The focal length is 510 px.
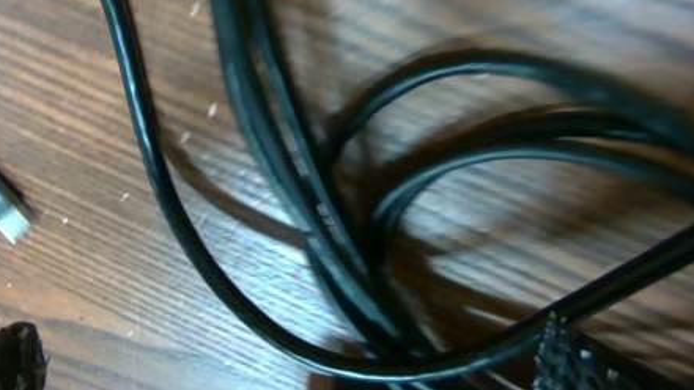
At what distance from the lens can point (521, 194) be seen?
11.2 cm

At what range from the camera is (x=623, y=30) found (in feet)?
0.309

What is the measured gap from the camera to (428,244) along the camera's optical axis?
0.400 ft

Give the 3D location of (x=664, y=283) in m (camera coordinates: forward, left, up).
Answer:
(0.115, -0.067, -0.019)

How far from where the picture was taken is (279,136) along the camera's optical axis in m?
0.115

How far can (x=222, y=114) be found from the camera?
0.381 feet

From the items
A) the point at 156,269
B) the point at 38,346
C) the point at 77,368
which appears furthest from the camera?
the point at 77,368

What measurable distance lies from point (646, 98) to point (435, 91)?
0.124 feet

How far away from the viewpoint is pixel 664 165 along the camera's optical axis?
104 mm

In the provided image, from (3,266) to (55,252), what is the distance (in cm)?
2.5

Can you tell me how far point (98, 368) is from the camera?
169 millimetres

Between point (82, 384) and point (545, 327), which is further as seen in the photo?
point (82, 384)

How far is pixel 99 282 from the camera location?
15.0 centimetres

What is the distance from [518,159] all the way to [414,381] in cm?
5.8

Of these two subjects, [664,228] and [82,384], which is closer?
[664,228]

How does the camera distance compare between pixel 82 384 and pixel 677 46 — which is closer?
pixel 677 46

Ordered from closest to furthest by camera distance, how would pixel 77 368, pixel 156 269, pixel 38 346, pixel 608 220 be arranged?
pixel 38 346, pixel 608 220, pixel 156 269, pixel 77 368

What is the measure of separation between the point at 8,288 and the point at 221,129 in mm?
104

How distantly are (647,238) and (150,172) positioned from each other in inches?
4.42

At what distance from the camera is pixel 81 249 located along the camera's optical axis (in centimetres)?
14.5

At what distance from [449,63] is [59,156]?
0.340 feet

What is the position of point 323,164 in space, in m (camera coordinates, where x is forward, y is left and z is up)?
(0.115, 0.006, 0.007)

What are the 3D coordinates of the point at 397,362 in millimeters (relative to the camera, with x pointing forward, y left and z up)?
(131, -12, -41)
